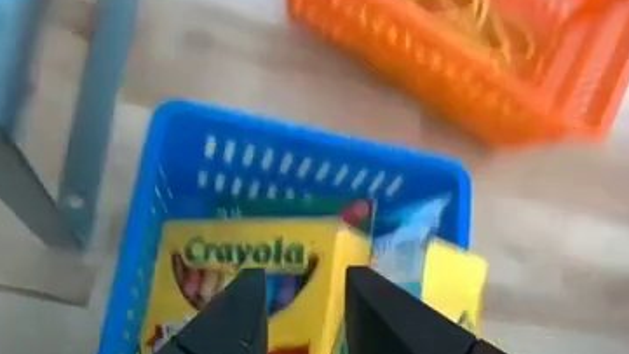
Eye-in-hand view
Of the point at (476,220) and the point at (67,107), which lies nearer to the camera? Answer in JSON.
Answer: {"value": "point at (67,107)"}
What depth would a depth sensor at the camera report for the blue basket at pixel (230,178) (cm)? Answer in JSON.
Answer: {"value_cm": 21.5}
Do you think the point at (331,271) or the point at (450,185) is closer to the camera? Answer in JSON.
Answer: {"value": "point at (331,271)"}
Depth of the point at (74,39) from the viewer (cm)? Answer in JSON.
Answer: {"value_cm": 24.5}
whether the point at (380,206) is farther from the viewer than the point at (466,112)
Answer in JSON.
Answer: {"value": false}
